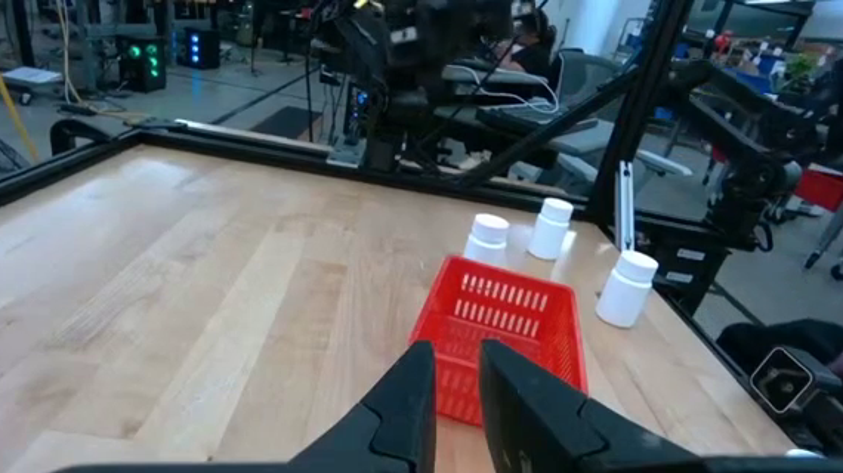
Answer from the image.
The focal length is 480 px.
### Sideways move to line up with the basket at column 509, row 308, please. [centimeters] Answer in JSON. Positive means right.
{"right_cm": 7.6}

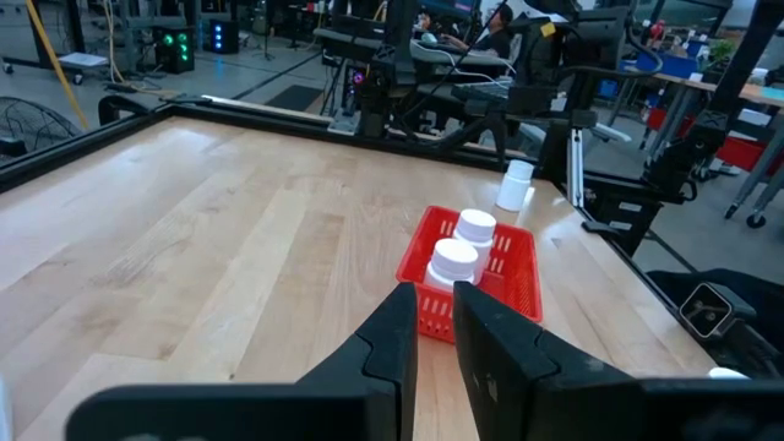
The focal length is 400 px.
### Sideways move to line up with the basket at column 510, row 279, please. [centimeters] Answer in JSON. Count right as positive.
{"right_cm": 10.4}

